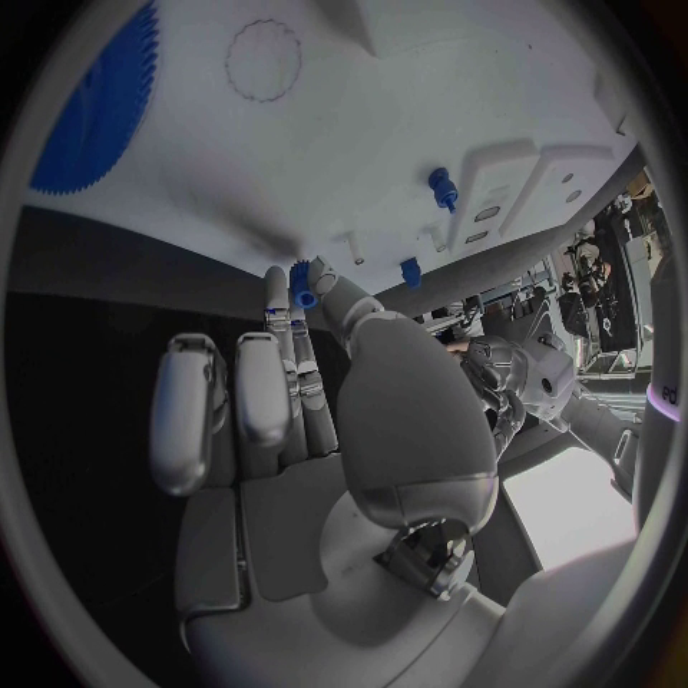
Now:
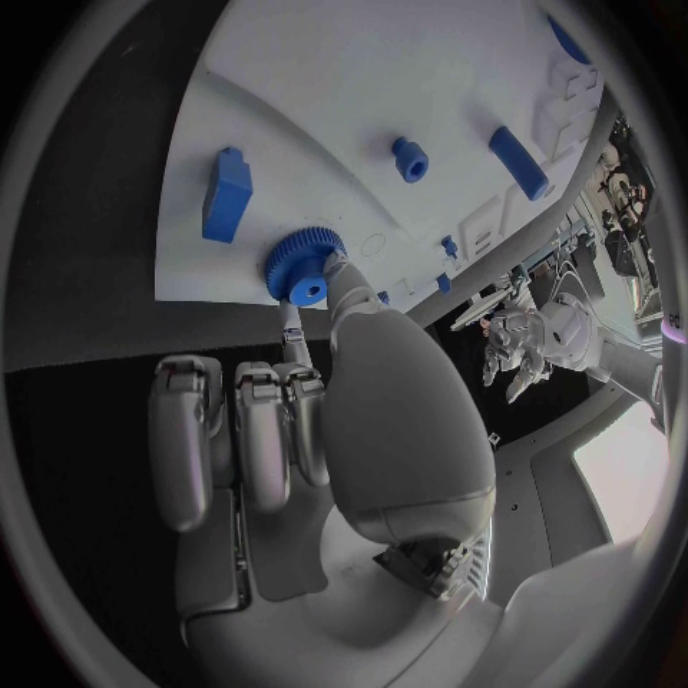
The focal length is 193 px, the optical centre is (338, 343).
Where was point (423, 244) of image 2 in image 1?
[399, 157]
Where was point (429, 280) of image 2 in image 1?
[390, 262]
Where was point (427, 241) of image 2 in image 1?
[409, 154]
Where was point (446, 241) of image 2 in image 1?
[441, 178]
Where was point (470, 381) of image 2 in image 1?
hidden
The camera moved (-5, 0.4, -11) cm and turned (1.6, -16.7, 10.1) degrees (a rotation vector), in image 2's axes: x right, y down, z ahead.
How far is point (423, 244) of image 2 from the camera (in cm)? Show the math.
Match in image 1: (399, 157)
Lens distortion: too large to triangulate
Depth by eye ≈ 17.9 cm
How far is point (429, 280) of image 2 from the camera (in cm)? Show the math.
Match in image 1: (390, 262)
Lens distortion: too large to triangulate
Depth by eye ≈ 27.4 cm
